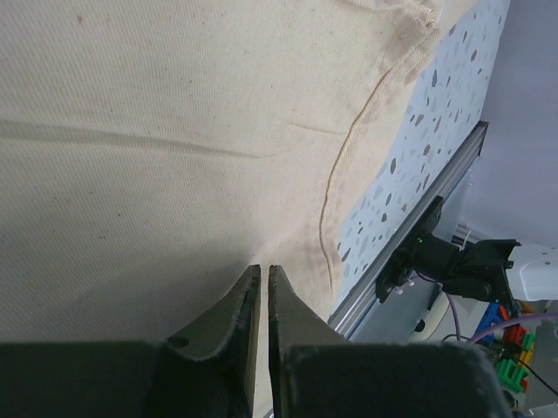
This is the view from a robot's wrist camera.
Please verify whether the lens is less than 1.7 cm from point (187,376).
no

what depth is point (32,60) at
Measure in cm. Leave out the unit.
7.1

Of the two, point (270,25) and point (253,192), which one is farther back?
point (253,192)

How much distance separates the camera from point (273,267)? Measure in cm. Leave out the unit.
13.8

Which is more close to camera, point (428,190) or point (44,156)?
point (44,156)

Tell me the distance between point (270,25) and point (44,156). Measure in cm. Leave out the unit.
8.4

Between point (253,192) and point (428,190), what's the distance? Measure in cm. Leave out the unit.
45.0

